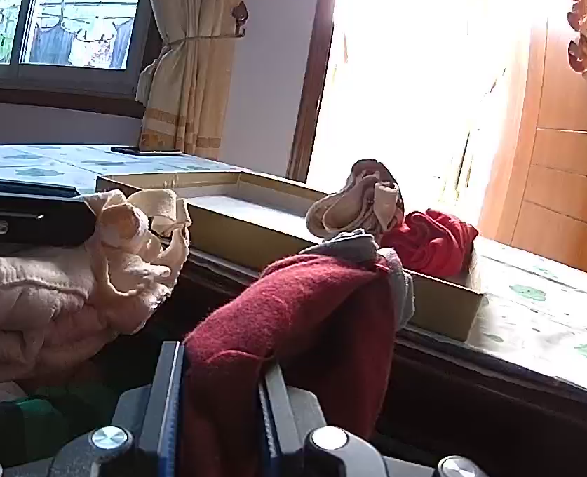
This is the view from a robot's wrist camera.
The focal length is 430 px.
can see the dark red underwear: yes
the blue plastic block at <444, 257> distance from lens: no blue plastic block in this image
